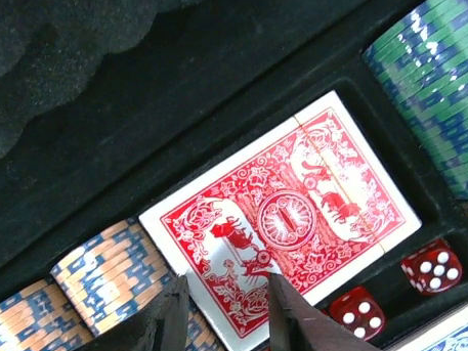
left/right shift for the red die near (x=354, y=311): right: 5 cm
